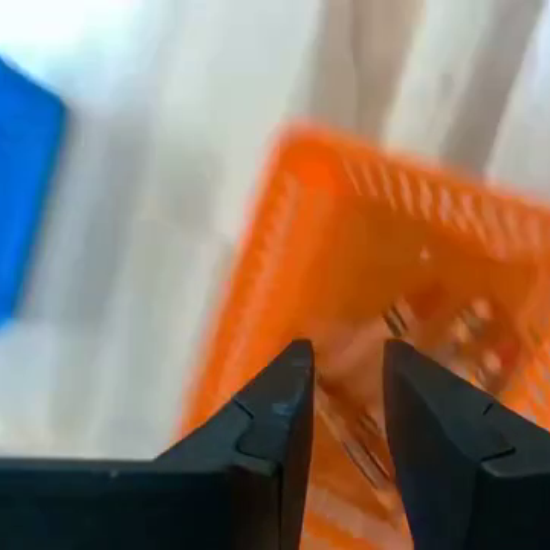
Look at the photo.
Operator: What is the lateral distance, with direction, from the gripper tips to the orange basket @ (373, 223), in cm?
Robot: 1.7 to the right
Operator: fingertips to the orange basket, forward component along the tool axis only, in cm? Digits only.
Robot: 10.6
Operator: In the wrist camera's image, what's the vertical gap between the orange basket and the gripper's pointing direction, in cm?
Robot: 0.7 up
